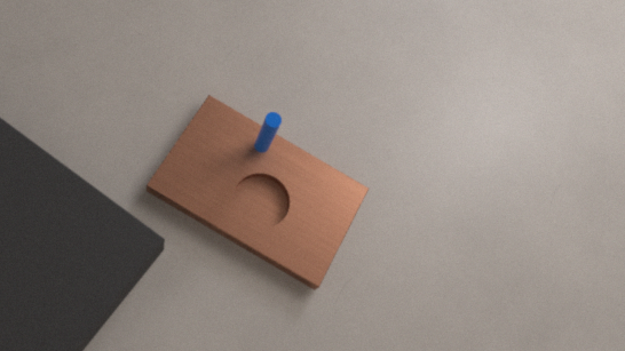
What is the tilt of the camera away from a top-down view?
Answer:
Approximately 26°.
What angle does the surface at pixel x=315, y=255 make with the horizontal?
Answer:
Approximately 0°.
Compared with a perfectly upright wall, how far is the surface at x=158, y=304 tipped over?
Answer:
Approximately 90°.
